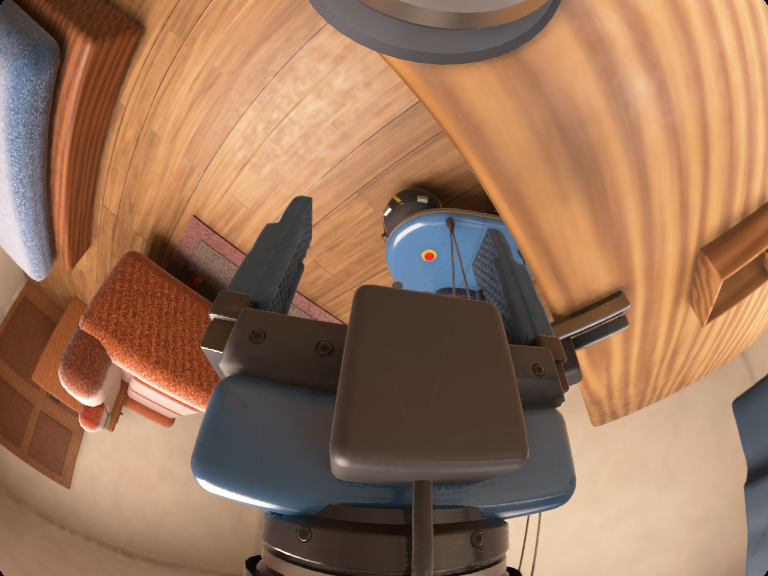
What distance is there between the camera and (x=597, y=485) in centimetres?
130.2

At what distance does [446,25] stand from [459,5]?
0.47 inches

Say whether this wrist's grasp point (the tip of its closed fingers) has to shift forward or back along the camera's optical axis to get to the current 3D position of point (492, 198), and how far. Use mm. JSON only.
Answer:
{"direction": "forward", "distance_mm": 61}

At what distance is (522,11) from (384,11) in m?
0.058

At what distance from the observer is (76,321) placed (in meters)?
1.714

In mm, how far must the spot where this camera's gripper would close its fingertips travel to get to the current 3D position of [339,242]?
1119

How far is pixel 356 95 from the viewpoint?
77.4cm

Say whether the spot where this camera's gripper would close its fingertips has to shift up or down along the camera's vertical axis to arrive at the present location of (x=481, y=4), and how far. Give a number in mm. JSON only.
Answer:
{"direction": "up", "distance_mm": 79}

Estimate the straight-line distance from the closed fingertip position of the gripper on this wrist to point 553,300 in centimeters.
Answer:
23.7

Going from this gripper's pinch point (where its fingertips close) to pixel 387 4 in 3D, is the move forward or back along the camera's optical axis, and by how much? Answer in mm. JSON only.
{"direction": "back", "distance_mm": 81}

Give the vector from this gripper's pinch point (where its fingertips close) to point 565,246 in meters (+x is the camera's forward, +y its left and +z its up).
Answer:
(0.073, -0.161, 0.008)

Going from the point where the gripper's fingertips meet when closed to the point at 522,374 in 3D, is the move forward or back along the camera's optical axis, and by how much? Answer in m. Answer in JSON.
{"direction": "back", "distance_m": 0.083}

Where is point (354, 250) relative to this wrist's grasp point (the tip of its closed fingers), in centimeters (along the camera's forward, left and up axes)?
(111.9, 14.0, 13.7)

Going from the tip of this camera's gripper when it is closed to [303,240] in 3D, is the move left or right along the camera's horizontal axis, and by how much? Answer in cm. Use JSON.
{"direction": "left", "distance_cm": 4.8}

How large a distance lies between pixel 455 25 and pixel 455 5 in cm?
1.1

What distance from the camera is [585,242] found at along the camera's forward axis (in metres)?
0.222

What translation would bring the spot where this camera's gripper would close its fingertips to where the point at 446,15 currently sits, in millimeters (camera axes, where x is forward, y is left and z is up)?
(-80, -17, 77)

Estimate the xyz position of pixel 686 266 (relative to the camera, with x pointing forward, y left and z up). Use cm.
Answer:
(22.4, -39.3, 2.8)

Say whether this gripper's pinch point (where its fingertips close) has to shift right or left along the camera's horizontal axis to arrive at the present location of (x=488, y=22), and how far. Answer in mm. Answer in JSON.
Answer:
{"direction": "right", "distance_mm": 35}

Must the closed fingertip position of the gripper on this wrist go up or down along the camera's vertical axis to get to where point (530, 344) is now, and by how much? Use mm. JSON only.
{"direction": "down", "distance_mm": 52}
